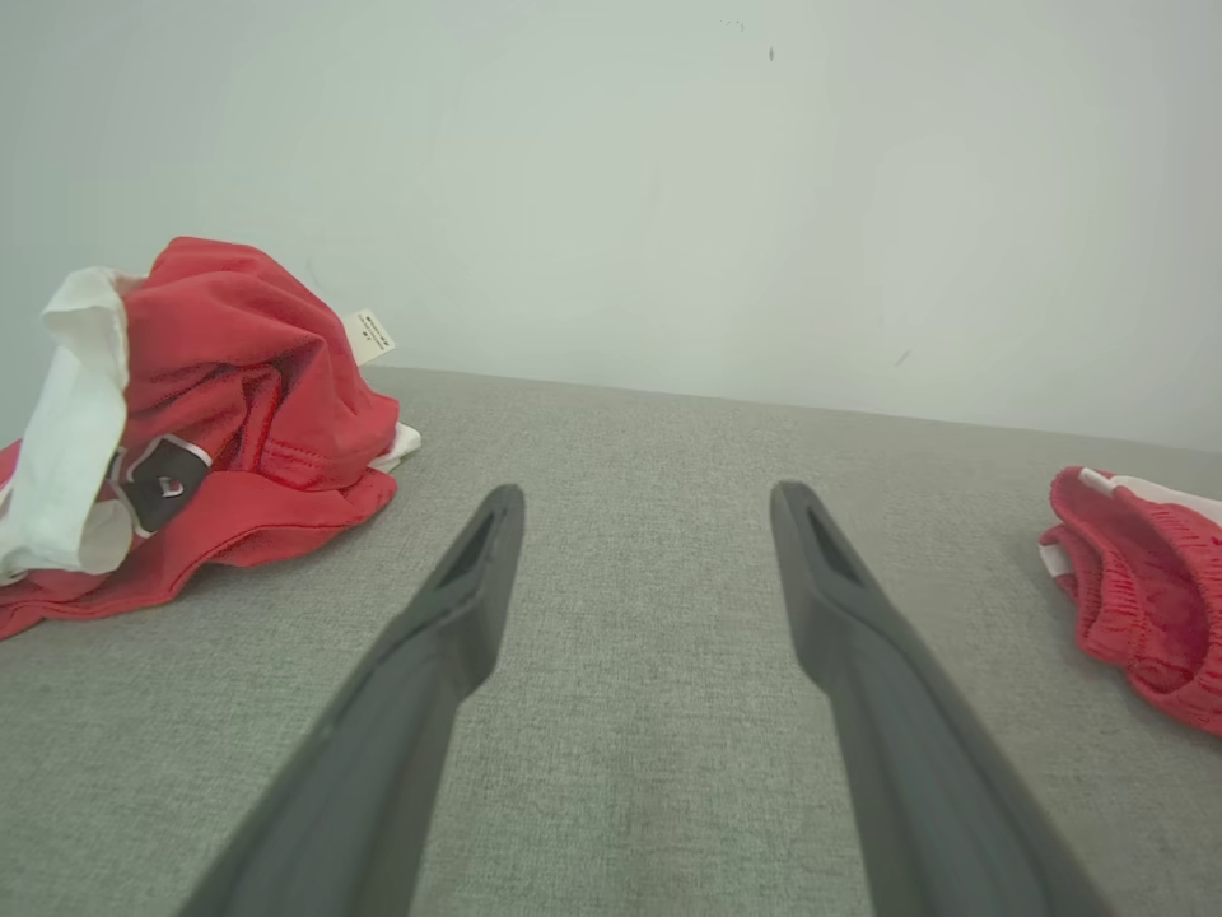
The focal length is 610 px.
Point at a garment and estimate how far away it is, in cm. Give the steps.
Location: (211, 424)
Edges: (63, 281), (173, 595)
Size in pixels = sqrt((173 - 63)^2 + (595 - 281)^2) = 333 px
Real size ≈ 11.6 cm
Distance = focal length * real size / size in pixels = 610 * 11.6 / 333 = 21.2 cm
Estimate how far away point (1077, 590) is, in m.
0.276
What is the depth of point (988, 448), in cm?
42.0
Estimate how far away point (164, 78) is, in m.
0.496
